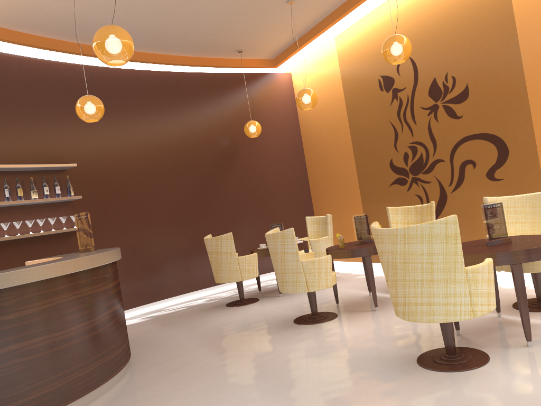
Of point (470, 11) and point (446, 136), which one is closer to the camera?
point (470, 11)

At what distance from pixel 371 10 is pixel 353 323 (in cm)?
466

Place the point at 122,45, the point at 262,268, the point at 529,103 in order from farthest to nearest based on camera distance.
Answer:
the point at 262,268, the point at 529,103, the point at 122,45

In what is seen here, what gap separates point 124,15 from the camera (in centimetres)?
604

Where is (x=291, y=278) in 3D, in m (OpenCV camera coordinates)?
(0.22, 0.76, 4.74)

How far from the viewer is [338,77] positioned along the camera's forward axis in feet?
25.7

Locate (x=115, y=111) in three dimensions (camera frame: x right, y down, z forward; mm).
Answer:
(-2383, -1414, 7225)

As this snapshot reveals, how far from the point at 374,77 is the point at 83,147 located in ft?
14.5

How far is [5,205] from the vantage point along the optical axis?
570cm

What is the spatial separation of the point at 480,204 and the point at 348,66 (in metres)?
3.17

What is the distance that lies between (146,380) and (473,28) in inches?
201

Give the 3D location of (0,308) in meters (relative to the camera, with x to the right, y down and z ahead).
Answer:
(-1.77, 0.69, 3.07)

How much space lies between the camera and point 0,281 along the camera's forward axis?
9.99ft

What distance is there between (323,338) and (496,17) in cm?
395

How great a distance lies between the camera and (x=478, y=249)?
3529 mm

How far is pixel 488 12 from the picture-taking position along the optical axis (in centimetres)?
525

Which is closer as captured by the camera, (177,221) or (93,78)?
(93,78)

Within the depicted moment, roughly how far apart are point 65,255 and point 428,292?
150 inches

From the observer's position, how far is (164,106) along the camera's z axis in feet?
25.5

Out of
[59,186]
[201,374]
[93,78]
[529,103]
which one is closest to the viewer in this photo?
[201,374]

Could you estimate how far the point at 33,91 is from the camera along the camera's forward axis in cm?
634

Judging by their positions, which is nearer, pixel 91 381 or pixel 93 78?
pixel 91 381

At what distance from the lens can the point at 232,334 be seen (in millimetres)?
4927
